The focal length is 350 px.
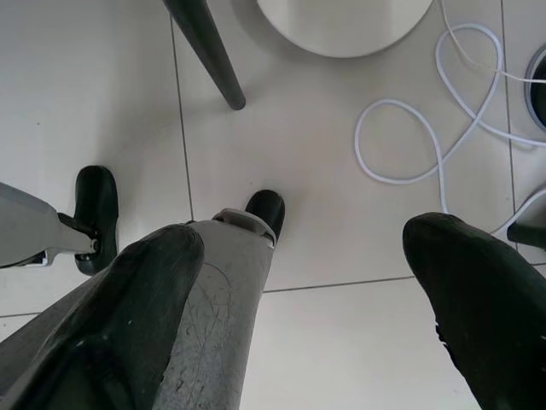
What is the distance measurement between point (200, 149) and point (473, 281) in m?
0.583

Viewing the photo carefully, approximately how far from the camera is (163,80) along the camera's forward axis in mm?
621

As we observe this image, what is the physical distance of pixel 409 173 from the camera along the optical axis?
616 mm

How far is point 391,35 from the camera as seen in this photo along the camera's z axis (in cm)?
57.2

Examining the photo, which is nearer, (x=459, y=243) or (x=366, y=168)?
(x=459, y=243)

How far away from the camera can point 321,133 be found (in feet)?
2.019

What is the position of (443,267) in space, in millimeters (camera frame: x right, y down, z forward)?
(41, 17, 83)

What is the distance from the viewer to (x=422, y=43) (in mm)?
611

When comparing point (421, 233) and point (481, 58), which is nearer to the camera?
point (421, 233)

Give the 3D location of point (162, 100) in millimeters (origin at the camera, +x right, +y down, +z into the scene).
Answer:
(-200, -177, 622)

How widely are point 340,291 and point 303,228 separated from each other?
136 millimetres

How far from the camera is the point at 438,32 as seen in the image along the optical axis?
2.000ft

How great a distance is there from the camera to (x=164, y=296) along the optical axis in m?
0.076

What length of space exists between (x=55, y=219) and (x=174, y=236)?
43.4 centimetres

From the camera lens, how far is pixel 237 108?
0.600 meters

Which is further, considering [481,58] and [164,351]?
[481,58]

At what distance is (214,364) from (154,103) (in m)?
0.596

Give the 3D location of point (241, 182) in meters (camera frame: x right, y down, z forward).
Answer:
(-0.056, -0.029, 0.622)

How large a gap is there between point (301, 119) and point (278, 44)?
136 millimetres

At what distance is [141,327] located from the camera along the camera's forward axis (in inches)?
2.58

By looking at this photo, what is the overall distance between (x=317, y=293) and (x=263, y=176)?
23.7cm
